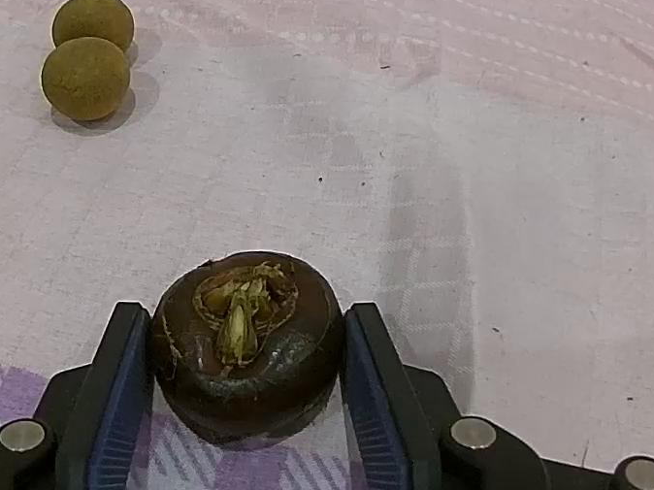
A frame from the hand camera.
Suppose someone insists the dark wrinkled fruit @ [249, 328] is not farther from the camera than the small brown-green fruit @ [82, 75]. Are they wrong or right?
right

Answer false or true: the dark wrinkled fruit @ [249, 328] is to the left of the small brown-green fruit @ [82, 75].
false

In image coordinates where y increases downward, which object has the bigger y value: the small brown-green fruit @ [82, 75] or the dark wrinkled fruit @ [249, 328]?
the dark wrinkled fruit

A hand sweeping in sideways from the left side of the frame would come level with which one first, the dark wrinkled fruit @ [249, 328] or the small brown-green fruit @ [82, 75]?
the small brown-green fruit

